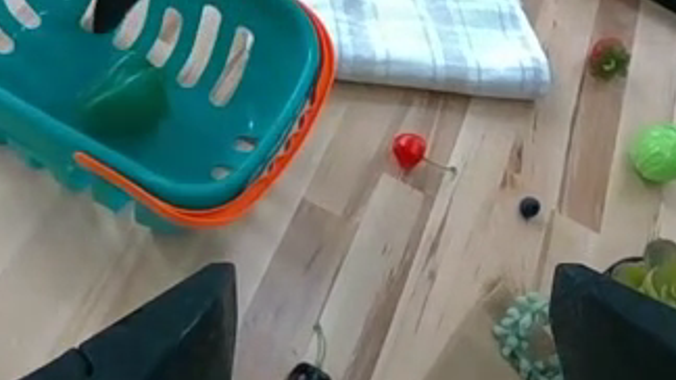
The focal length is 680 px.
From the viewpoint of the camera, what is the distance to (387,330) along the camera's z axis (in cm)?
44.1

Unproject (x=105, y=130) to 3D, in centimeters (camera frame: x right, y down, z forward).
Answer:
(-15.2, -3.9, 44.3)

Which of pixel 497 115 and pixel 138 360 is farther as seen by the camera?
pixel 497 115

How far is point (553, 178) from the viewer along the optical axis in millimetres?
543

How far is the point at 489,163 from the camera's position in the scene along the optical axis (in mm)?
530

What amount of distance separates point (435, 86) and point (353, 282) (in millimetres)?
182

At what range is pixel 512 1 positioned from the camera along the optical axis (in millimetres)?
591

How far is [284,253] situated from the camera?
1.461 feet

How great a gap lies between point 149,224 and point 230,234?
54 millimetres

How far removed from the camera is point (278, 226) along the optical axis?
0.45 meters

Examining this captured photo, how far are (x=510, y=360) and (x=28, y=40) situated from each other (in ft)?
1.26

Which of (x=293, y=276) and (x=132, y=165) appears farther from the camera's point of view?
(x=293, y=276)

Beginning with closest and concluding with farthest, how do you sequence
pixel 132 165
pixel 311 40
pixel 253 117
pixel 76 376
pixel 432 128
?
1. pixel 76 376
2. pixel 132 165
3. pixel 311 40
4. pixel 253 117
5. pixel 432 128

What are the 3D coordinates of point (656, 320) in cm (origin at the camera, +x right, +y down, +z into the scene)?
(4.0, 1.6, 8.4)

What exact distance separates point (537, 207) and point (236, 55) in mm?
253

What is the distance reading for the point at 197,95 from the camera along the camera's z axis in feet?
1.55

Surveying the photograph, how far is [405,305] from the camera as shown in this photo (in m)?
0.45

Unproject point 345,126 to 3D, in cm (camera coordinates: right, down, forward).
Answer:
(0.6, -4.8, 50.6)

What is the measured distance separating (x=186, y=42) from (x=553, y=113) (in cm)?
31.2

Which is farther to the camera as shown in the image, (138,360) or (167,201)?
(167,201)

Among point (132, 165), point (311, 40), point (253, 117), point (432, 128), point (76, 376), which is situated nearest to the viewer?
point (76, 376)

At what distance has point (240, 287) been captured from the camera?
426 mm

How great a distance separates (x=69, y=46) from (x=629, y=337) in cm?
45.1
